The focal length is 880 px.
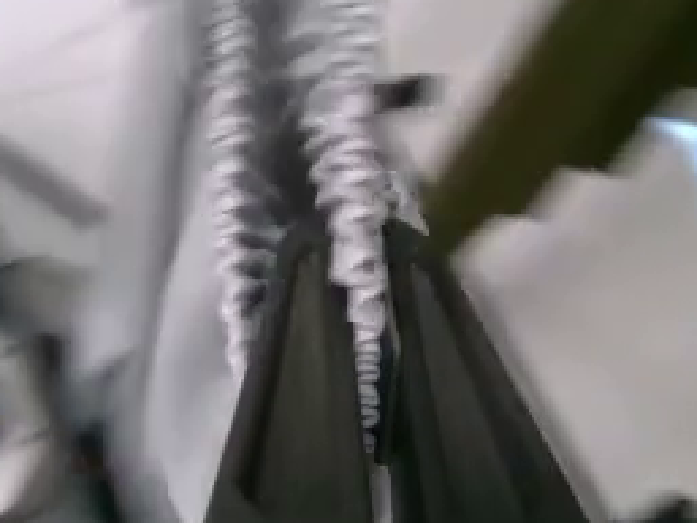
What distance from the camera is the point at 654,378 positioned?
126.8 centimetres

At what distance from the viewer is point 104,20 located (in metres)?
1.31

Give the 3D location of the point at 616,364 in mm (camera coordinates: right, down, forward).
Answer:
(375, 144, 1264)

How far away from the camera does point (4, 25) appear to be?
126.4 cm

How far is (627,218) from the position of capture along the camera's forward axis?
1.38 m

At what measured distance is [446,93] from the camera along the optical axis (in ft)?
4.63

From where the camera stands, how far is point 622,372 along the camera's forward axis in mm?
1259

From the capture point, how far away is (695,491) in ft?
3.95

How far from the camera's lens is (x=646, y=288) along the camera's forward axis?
1.33 meters

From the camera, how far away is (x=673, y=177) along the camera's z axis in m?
1.44

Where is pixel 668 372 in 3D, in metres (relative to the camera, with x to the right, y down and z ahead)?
(0.451, 0.157, 1.278)

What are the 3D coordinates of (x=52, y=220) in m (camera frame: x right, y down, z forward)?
(-0.395, -0.055, 1.151)

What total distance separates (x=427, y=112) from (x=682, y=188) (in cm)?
42.5
